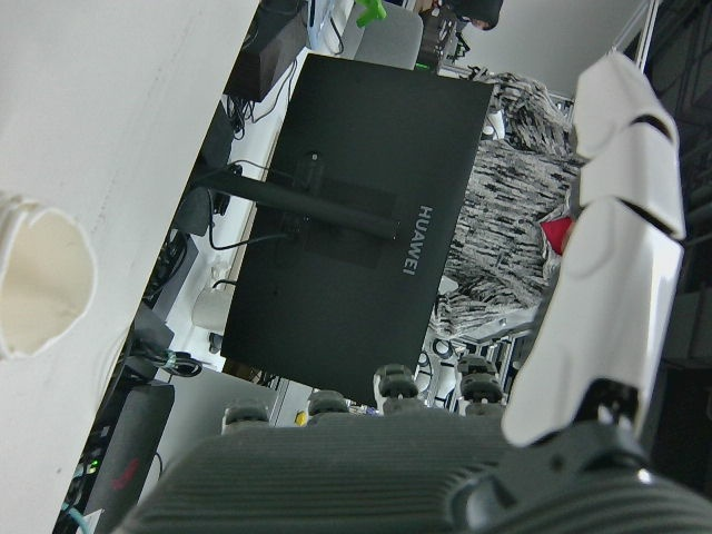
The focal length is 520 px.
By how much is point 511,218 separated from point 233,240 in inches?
33.47

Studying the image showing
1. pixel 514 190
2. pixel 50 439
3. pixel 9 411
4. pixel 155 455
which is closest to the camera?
pixel 9 411

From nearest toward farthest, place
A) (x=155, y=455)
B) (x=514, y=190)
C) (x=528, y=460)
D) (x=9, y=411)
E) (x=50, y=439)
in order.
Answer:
(x=528, y=460) < (x=9, y=411) < (x=50, y=439) < (x=155, y=455) < (x=514, y=190)

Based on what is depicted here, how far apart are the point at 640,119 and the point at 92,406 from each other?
576mm

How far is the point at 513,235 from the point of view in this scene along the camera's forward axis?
58.60 inches

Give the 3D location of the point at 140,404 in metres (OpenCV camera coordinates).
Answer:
(-0.290, 0.179, 0.690)

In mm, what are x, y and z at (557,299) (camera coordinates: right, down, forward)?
(37, 5, 96)

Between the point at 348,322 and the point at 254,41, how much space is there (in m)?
0.44

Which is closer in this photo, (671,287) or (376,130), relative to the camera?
(671,287)

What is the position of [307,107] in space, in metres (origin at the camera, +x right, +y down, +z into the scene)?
(-0.080, -0.262, 0.826)

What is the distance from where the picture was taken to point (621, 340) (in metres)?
0.08

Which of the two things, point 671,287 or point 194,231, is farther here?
point 194,231

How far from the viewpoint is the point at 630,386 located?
8.2cm

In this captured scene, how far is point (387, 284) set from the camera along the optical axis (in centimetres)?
78.1

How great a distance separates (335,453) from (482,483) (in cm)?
3.0

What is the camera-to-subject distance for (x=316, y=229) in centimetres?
80.6

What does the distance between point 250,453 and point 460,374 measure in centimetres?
13.1

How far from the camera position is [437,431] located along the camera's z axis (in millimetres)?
108

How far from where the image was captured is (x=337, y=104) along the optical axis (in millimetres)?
821

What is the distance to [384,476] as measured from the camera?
9.6 centimetres

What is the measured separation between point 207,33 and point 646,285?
0.61 m

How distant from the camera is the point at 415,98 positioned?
0.80 meters
